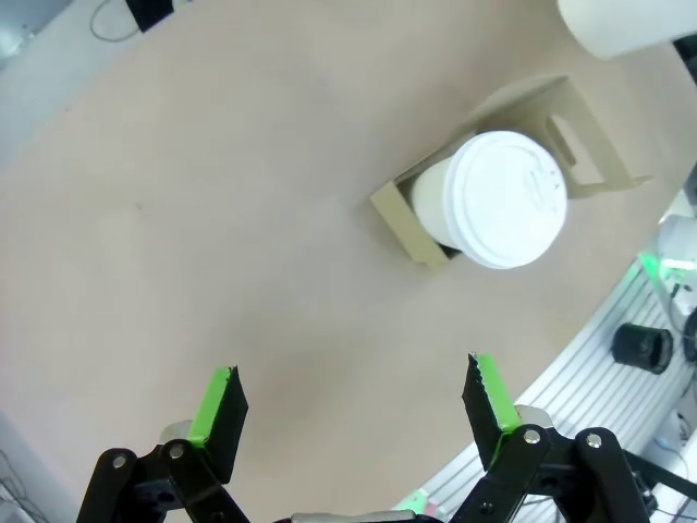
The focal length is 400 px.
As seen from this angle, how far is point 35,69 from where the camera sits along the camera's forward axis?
101.5 centimetres

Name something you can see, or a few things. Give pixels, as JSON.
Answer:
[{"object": "carrier", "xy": [398, 213]}]

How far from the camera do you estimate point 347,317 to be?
1.296 ft

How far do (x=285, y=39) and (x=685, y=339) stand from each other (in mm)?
954

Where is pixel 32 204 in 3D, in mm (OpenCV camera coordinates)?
(-354, -71, 338)

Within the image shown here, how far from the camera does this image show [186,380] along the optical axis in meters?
0.369

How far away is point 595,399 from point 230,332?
0.638m

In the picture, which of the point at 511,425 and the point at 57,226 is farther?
the point at 57,226

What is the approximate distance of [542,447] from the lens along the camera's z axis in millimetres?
84

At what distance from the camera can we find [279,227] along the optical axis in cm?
38.5

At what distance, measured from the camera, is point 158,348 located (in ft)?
1.195

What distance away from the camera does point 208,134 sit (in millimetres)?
373

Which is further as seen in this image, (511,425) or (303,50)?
(303,50)

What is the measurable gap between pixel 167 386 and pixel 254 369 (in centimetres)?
9.5

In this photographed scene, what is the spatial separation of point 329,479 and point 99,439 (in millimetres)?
263

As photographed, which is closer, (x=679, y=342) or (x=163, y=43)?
(x=163, y=43)

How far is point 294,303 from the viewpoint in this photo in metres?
0.387

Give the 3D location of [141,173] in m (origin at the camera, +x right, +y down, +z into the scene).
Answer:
(-0.213, -0.096, 0.361)
